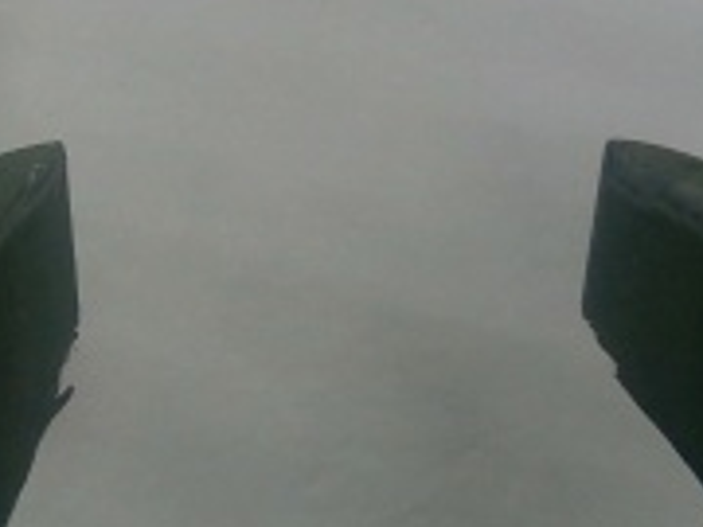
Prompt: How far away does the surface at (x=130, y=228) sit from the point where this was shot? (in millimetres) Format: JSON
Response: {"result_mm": 133}

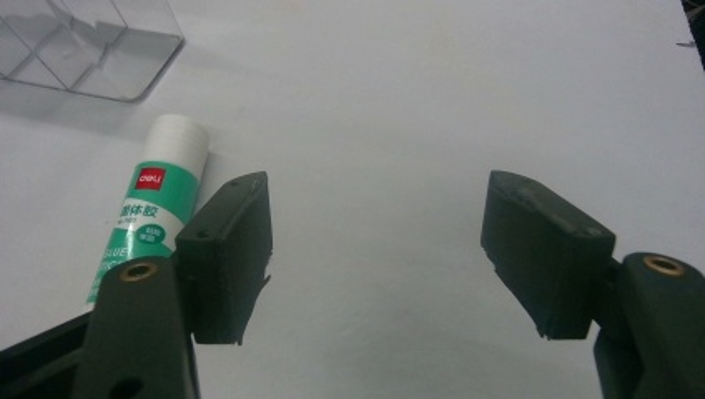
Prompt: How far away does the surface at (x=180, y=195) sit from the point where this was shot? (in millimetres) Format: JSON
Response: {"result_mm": 145}

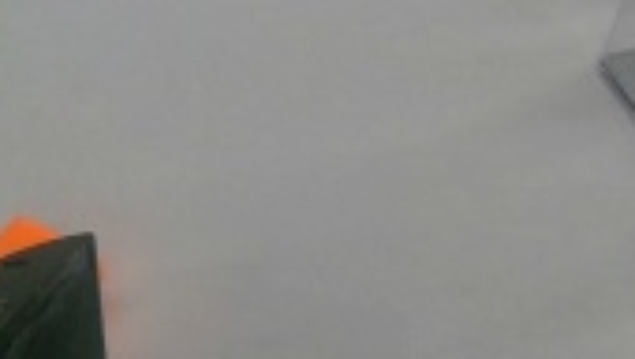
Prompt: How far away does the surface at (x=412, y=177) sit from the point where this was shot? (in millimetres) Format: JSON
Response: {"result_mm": 212}

